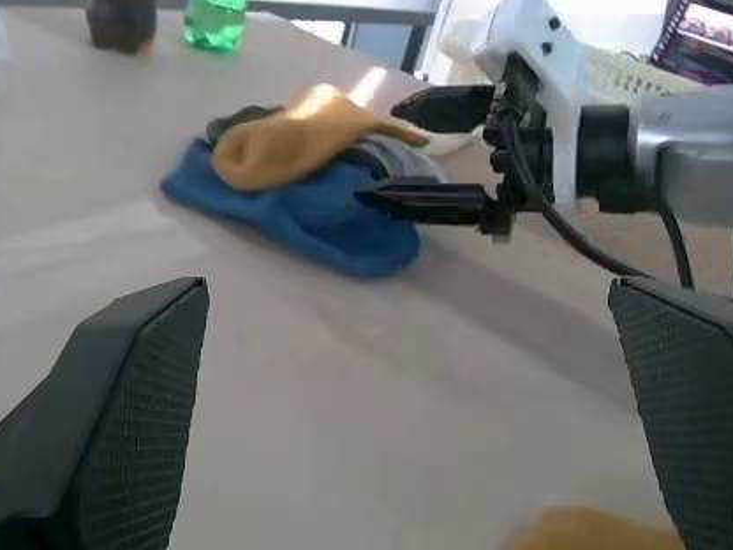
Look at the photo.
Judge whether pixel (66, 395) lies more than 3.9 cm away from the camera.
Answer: Yes.
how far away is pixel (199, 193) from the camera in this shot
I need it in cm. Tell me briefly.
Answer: From the viewpoint of this photo, pixel (199, 193) is 39.0 cm away.
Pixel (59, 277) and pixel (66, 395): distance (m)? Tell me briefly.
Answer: The distance from pixel (59, 277) to pixel (66, 395) is 0.257 m.
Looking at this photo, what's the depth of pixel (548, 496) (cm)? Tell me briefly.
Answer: From the viewpoint of this photo, pixel (548, 496) is 26.4 cm away.
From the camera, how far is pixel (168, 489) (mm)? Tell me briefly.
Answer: The depth of pixel (168, 489) is 84 mm.
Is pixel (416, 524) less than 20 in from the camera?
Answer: Yes.
